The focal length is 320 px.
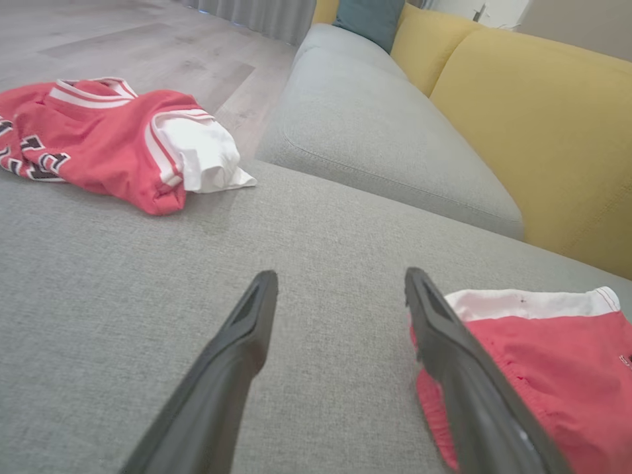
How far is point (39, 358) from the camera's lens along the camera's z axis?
0.16 m

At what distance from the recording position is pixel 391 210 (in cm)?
39.8

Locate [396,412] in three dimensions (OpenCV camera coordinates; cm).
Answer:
(4.8, 10.4, 18.4)

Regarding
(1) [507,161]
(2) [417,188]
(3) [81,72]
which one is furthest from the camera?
(3) [81,72]

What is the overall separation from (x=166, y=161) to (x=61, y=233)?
0.09 metres

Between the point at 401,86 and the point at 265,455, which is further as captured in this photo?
the point at 401,86

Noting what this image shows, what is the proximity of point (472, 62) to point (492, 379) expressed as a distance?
1417 mm

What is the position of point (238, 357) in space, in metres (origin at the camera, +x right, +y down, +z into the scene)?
(-0.018, 0.028, 0.075)

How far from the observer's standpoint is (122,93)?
360 millimetres

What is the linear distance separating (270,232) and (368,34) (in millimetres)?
2597

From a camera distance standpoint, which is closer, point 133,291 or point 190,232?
point 133,291

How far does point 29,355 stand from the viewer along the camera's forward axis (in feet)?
0.52

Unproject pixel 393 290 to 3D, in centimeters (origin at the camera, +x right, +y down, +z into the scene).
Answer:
(6.4, 4.5, 26.3)

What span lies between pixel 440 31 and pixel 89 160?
1.81m

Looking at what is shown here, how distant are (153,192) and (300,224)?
4.75 inches

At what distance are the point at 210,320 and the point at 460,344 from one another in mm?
162

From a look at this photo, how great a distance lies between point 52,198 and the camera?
9.73 inches

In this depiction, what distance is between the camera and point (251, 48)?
2601 millimetres

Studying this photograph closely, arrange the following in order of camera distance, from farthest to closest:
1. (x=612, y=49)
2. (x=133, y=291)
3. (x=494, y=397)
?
(x=612, y=49) → (x=133, y=291) → (x=494, y=397)

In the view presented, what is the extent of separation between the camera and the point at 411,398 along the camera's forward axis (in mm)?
192

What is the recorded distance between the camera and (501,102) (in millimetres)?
929

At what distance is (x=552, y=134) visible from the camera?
704 millimetres

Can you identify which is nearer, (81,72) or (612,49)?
(612,49)
